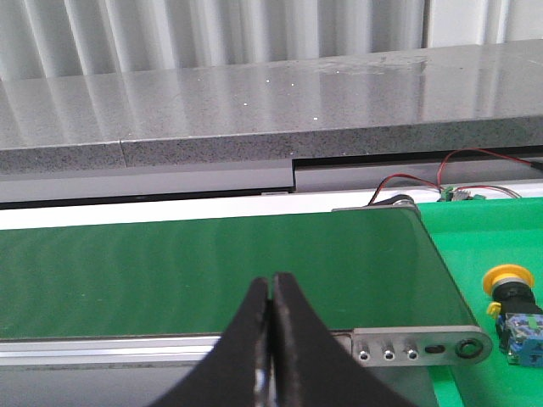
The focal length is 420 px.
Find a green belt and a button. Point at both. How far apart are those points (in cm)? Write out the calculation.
Green belt: at (213, 271), depth ~ 32.9 cm
Button: at (513, 313), depth ~ 31.6 cm
Gap across the image ~ 22.9 cm
Depth gap = 32.9 - 31.6 = 1.3 cm
Total distance = sqrt(gap across the image**2 + depth gap**2) = sqrt(22.9**2 + 1.3**2) = 22.9 cm
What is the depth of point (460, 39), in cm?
100.5
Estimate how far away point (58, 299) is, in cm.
31.5
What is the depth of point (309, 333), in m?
0.082
